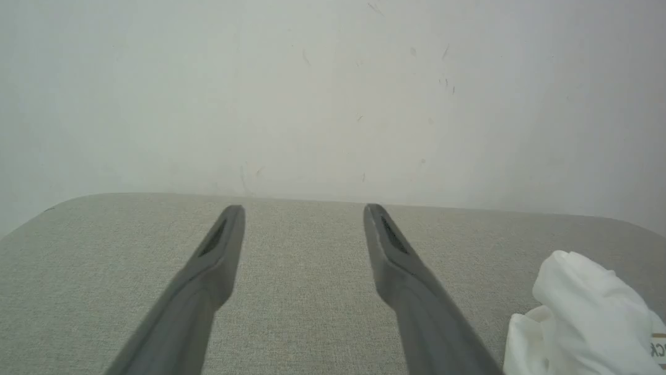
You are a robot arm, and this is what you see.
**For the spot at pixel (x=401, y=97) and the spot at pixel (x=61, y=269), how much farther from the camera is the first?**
~29 centimeters

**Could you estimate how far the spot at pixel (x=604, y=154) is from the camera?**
~70 centimeters

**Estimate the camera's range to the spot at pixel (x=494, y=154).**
~68 centimeters

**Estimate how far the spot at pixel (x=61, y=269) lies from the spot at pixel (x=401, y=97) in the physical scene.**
~58 centimeters

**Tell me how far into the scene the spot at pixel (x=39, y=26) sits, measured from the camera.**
~47 centimeters

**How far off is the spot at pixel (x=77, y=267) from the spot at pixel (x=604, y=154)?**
~99 centimeters

